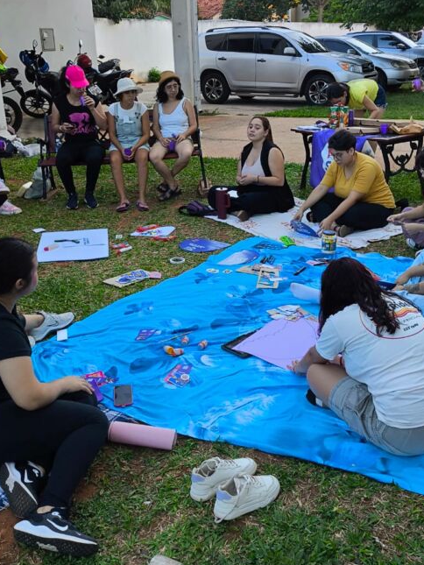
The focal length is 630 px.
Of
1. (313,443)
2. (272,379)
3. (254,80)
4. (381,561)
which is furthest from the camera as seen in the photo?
(254,80)

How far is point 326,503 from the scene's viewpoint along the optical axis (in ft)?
8.24

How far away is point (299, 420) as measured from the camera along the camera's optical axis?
2.98 m

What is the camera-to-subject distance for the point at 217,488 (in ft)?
8.23

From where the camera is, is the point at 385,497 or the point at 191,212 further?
the point at 191,212

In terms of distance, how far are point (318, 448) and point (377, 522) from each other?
44 centimetres

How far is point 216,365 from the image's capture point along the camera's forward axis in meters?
3.50

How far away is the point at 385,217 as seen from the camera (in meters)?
5.47

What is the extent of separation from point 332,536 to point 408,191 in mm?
4855

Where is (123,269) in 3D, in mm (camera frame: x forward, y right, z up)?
(4935, -680, 106)

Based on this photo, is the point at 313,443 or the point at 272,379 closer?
the point at 313,443

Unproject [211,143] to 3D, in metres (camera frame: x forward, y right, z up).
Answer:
(9.52, -0.01, 2.12)

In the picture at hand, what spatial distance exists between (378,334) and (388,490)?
2.07 ft

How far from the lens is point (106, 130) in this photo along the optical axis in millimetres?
6582

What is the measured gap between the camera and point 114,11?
68.4ft

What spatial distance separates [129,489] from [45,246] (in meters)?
3.16

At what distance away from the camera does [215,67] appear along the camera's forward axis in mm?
13656

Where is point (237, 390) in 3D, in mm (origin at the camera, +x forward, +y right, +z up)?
(3255, 132, -542)

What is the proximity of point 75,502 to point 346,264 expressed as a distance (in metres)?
1.43

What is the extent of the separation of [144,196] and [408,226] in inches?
114

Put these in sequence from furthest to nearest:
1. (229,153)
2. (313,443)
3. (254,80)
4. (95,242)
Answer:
(254,80), (229,153), (95,242), (313,443)

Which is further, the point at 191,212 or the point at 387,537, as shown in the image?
the point at 191,212

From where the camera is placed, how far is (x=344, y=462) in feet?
8.88
